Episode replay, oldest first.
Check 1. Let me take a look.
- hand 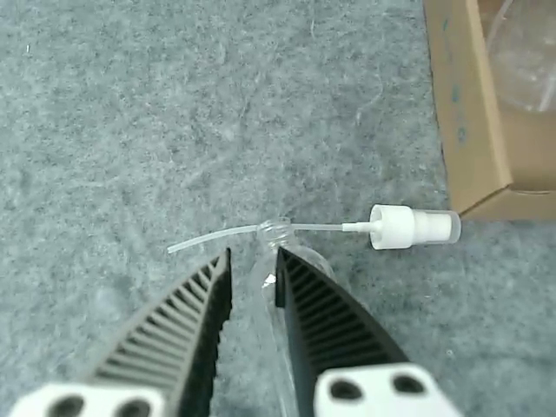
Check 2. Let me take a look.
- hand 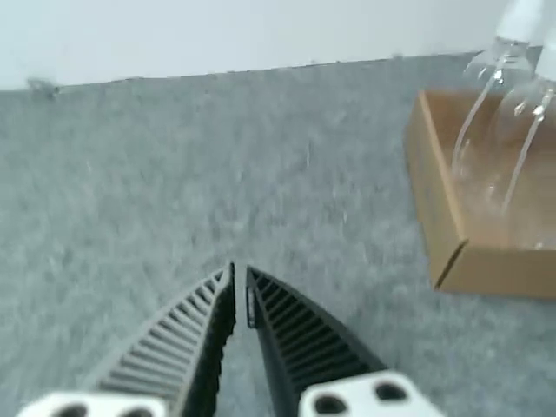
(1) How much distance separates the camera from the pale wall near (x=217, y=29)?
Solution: 420mm.
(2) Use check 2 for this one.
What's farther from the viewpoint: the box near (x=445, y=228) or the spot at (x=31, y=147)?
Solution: The spot at (x=31, y=147).
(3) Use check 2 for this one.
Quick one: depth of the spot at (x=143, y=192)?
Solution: 309mm.
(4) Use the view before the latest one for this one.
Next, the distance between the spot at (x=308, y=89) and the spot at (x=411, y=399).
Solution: 215mm.
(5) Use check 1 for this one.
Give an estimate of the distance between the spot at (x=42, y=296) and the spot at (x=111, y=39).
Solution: 169mm.
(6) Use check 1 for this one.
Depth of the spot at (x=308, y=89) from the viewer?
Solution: 256mm.
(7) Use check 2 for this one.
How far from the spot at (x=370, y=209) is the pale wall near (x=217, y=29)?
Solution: 260mm.
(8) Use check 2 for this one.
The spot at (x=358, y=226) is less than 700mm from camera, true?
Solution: Yes.
